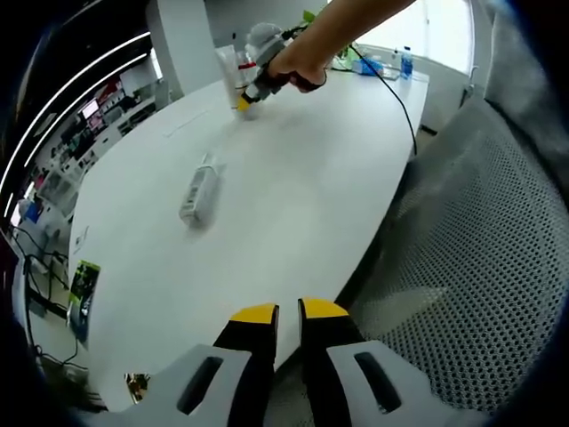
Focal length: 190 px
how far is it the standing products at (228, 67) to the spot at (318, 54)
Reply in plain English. Roughly 20.8 cm in a straight line.
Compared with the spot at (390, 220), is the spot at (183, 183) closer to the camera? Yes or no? No.
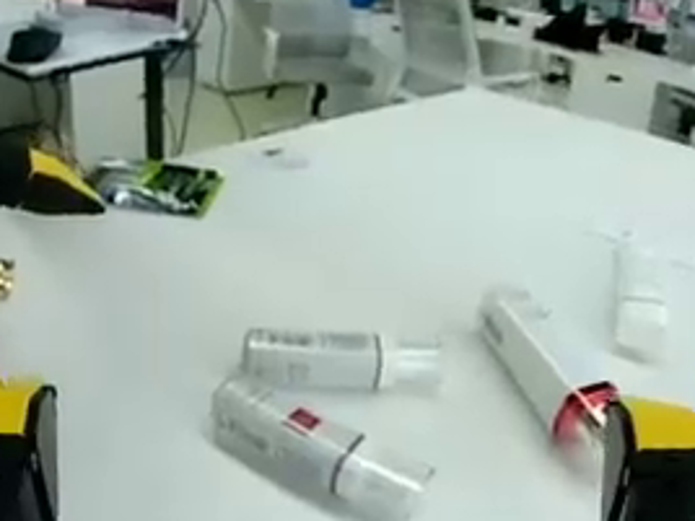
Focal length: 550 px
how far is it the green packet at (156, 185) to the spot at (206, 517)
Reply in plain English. Roughly 39.7 cm in a straight line.
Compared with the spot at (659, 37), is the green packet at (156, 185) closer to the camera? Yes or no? Yes.
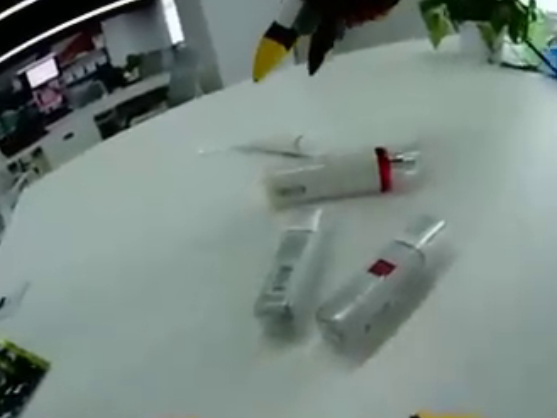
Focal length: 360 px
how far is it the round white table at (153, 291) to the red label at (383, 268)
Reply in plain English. Roughly 20.4 cm in a straight line.
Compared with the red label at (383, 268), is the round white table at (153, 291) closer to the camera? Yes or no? No.
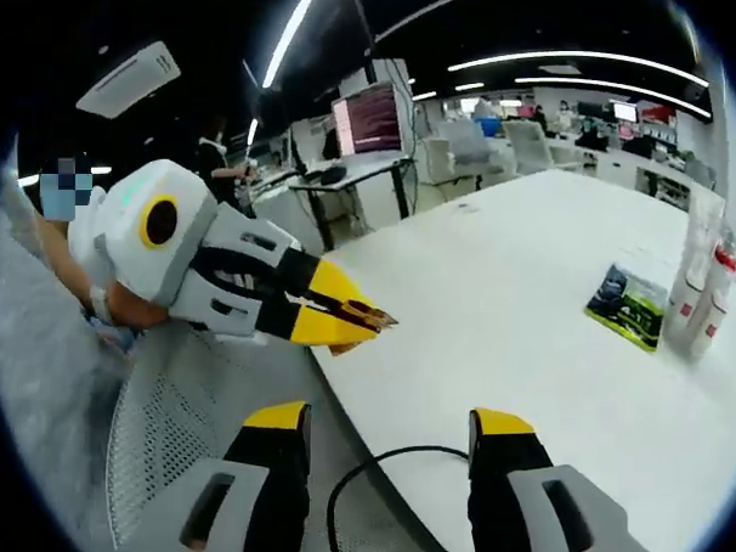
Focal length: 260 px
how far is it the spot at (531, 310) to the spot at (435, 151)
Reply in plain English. Roughly 335.2 cm in a straight line.
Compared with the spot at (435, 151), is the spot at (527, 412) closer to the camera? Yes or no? Yes.
